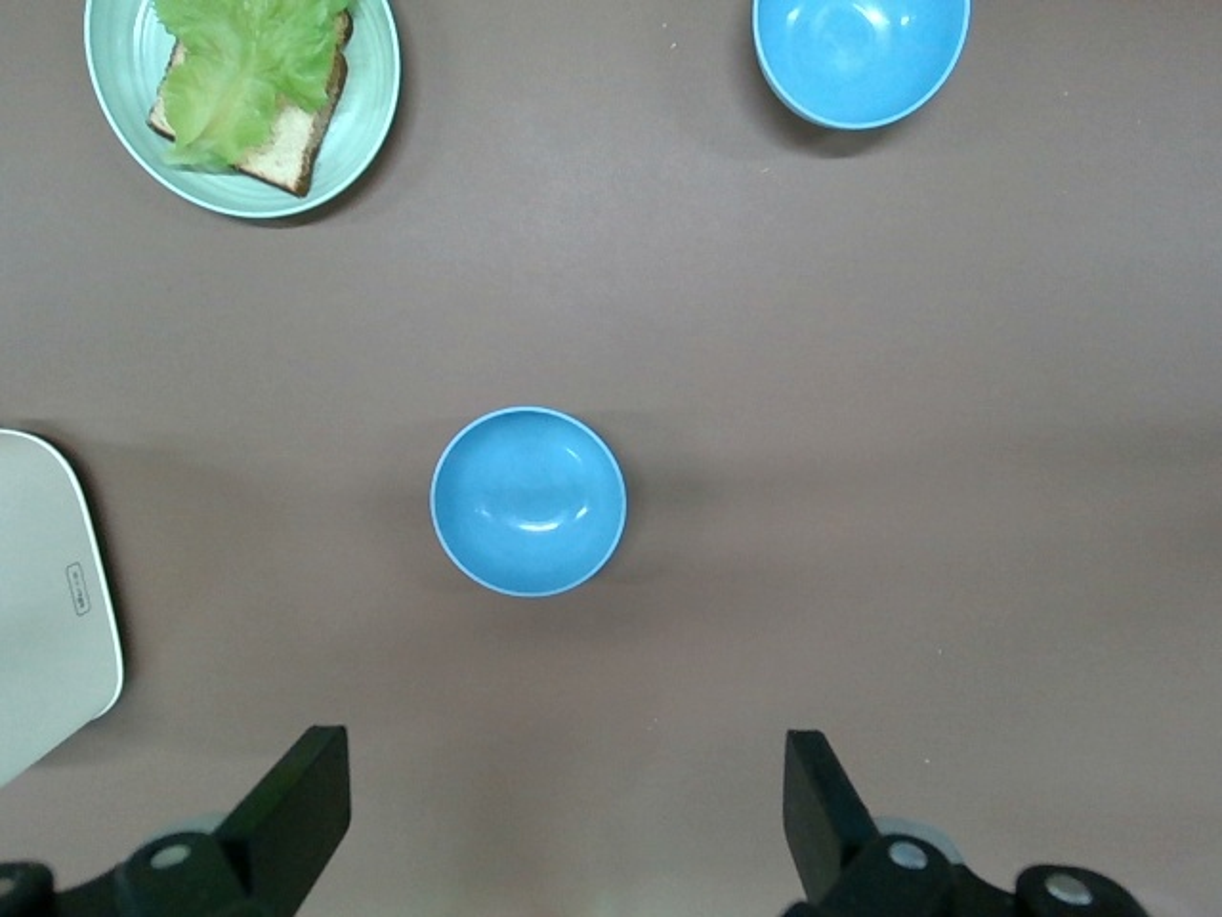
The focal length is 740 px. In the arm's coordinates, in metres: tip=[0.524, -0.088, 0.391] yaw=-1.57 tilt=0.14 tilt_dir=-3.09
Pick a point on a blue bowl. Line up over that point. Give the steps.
Blue bowl: pixel (527, 497)
Where the gripper would land: (597, 440)
Error right in the picture ~ -0.053 m
Error up in the picture ~ -0.048 m
Picture right, in the arm's axes = (cos(yaw), sin(yaw)) = (cos(-1.57), sin(-1.57)) = (0.001, -1.000)
Picture up, in the arm's axes = (-sin(yaw), cos(yaw)) = (1.000, 0.001)
Move = error right * picture right + error up * picture up = -0.053 * (0.001, -1.000) + (-0.048) * (1.000, 0.001) = (-0.048, 0.053) m
Target = tip + move = (0.524, -0.088) + (-0.048, 0.053) = (0.476, -0.035) m
Length of the move = sqrt((-0.048)**2 + 0.053**2) = 0.072 m
Lined up before moving (within 0.02 m)? 0.072 >= 0.02, so no
